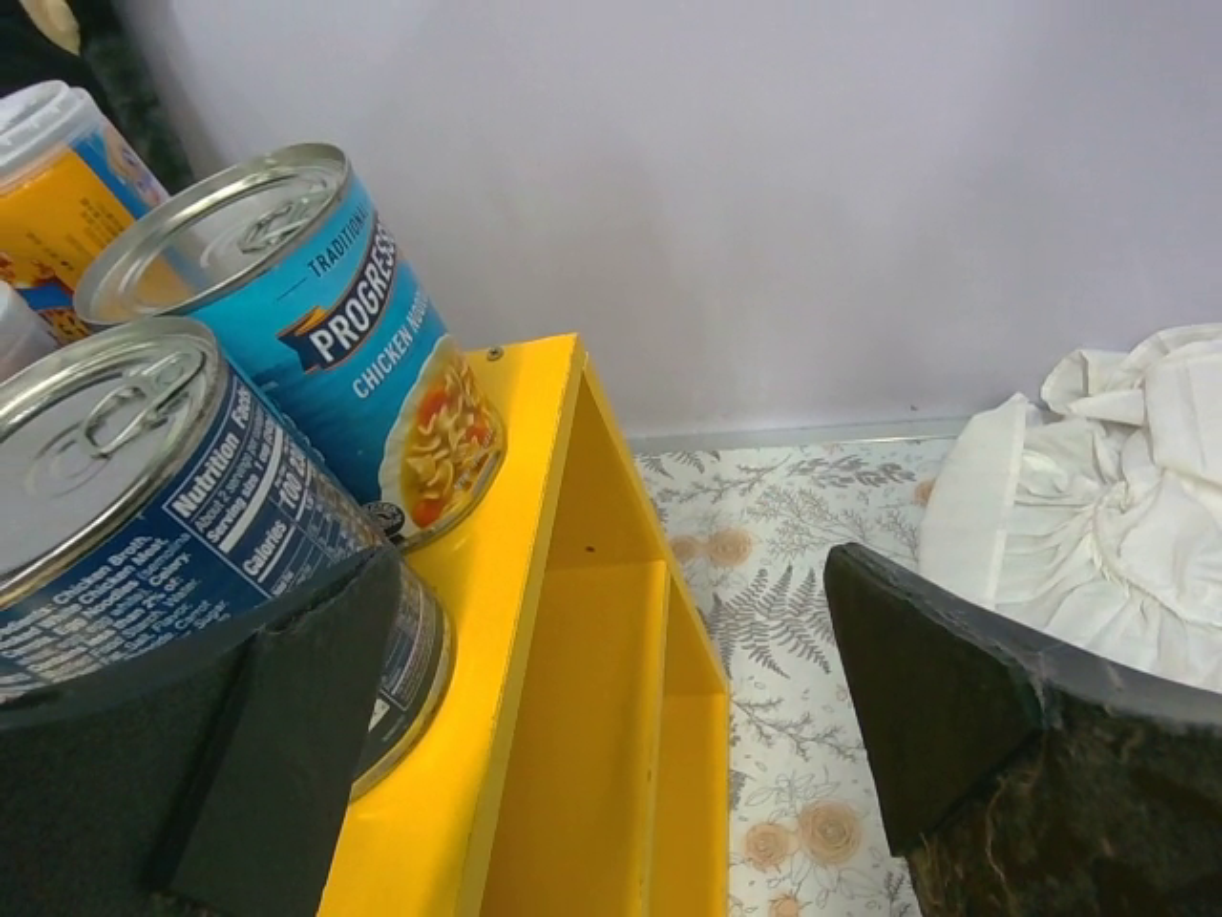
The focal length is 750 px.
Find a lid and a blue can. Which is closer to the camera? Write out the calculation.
Lid: at (218, 234), depth: about 21.8 cm
Blue can: at (277, 253), depth: about 18.5 cm
Compare the depths: 18.5 < 21.8
Answer: blue can
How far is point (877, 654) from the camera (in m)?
0.12
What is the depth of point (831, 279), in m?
0.59
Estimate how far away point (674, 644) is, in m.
0.48
